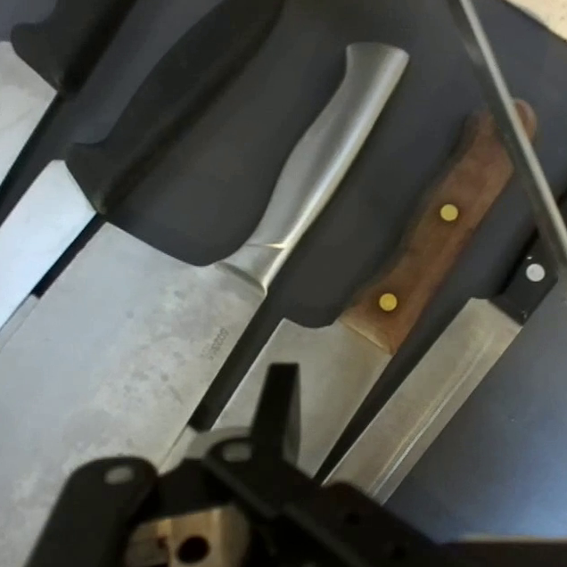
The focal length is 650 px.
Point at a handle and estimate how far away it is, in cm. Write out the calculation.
Pixel: (385, 309)
Endpoints: (418, 219), (463, 248)
Apparent size = sqrt((463 - 418)^2 + (248 - 219)^2) = 54 px
Actual size: about 2.2 cm
Depth = focal length * actual size / apparent size = 650 * 2.2 / 54 = 26.5 cm
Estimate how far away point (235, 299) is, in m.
0.260
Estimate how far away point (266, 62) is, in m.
0.291
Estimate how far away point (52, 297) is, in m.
0.261
